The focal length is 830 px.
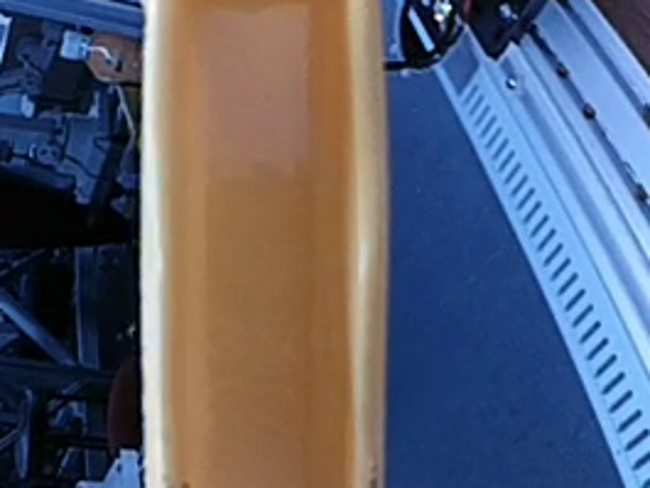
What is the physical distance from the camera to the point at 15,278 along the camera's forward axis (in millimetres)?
3913

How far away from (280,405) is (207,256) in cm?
1.4

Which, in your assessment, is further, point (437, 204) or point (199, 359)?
point (437, 204)

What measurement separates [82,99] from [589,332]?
1161 mm

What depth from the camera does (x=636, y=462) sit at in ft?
1.263

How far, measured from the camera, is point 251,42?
0.072 m

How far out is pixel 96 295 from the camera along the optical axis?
4036 mm

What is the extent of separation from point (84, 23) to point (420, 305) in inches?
17.52

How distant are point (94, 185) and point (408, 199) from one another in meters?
0.939

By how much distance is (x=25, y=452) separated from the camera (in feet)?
9.481

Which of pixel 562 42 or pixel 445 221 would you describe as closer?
pixel 562 42

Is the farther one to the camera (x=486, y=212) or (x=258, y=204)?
(x=486, y=212)

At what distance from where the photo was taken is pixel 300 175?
7.3 cm

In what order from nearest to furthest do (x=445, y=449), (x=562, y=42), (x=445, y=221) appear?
1. (x=562, y=42)
2. (x=445, y=449)
3. (x=445, y=221)

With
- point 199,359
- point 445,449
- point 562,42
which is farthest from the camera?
point 445,449

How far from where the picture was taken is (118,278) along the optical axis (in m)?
4.097

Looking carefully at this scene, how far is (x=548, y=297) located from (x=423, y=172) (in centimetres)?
16.6

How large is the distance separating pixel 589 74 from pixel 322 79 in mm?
424

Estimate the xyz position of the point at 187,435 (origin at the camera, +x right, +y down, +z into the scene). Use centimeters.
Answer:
(-1.2, 1.6, 7.0)

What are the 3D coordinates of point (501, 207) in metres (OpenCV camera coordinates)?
(0.110, -0.023, 0.512)

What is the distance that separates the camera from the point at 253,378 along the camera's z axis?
71mm

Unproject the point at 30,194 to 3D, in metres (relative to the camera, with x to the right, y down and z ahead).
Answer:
(-1.284, -0.220, 3.488)

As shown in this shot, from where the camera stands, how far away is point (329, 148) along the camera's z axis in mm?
73
